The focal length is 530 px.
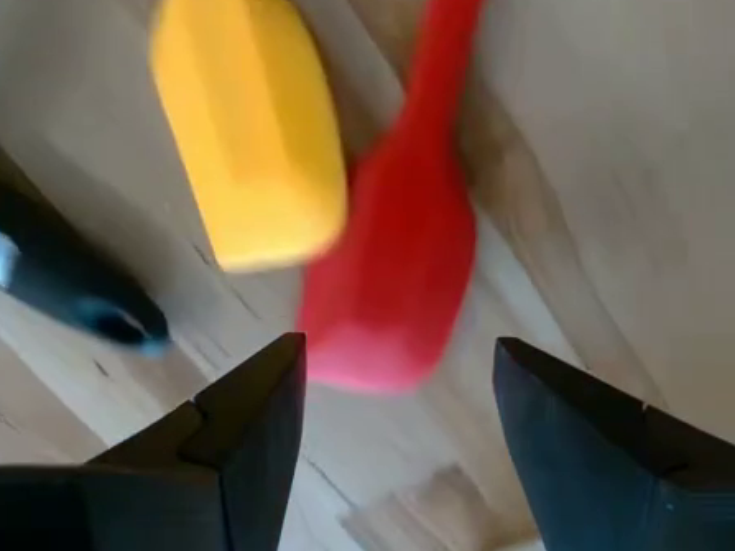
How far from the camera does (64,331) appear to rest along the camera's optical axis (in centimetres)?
14.7

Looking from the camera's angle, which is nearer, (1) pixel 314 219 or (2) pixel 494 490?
(1) pixel 314 219

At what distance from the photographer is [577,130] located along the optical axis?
4.61 inches

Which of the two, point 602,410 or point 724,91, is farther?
point 724,91

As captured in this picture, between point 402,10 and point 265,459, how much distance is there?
0.300 feet

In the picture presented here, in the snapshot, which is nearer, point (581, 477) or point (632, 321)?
point (581, 477)

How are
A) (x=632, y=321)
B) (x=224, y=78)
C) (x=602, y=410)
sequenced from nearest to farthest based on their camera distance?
(x=602, y=410), (x=224, y=78), (x=632, y=321)

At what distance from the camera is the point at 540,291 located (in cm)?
13.2

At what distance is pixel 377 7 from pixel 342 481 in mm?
127

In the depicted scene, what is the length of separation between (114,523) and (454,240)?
0.097m

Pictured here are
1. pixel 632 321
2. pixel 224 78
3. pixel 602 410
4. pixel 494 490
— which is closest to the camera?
pixel 602 410

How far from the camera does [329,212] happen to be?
0.399ft

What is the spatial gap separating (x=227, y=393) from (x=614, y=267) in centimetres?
9.6

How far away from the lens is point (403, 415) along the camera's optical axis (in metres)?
0.148

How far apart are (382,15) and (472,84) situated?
24 mm

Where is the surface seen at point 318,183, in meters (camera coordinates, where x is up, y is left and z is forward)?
(0.021, 0.011, 0.119)

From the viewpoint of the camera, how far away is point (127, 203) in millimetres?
132

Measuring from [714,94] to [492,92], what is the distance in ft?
0.149

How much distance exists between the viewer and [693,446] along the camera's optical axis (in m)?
0.064

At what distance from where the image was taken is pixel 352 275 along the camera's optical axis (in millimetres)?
124

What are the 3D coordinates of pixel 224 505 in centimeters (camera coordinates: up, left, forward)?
(-2.6, 1.6, 5.9)

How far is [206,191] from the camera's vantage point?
0.123 meters

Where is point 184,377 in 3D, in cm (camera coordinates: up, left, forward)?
(-2.9, 5.2, 15.0)
